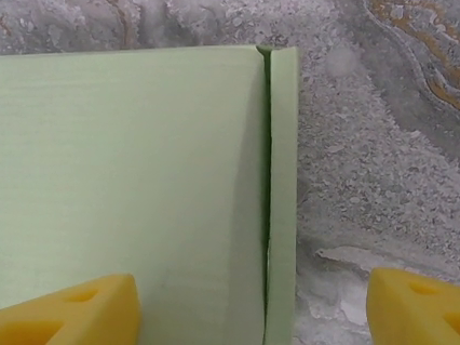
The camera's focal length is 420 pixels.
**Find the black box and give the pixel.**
Can't see any black box.

